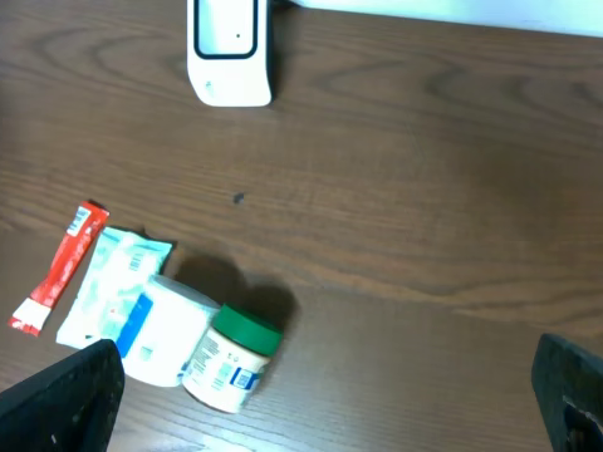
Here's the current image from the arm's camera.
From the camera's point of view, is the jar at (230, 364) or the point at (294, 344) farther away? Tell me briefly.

Probably the point at (294, 344).

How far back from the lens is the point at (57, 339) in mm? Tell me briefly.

464 millimeters or so.

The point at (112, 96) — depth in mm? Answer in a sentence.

The depth is 532 millimeters.

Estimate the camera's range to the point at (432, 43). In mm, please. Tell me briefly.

Somewhere near 489 millimeters.

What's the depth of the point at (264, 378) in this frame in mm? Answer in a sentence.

It's roughly 424 millimeters from the lens.

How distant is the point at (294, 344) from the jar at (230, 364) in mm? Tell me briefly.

Looks like 82 millimeters.

